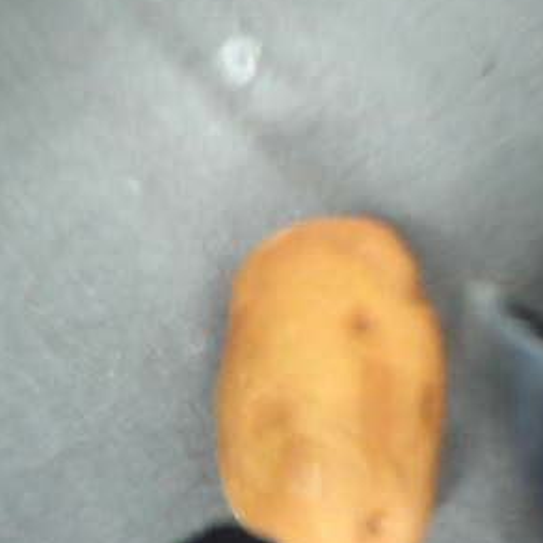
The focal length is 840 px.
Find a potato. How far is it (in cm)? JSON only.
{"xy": [328, 391], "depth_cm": 20.7}
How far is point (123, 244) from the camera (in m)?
0.266
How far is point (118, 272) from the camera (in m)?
0.263
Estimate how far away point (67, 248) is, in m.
0.264
